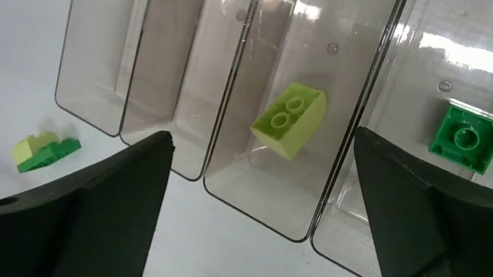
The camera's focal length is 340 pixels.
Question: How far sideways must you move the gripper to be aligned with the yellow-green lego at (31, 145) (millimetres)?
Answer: 248 to the left

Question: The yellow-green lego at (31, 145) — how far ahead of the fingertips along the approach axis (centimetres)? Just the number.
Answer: 10.1

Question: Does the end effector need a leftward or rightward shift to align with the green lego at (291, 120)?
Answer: right

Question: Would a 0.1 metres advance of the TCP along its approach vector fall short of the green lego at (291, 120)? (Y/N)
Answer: N

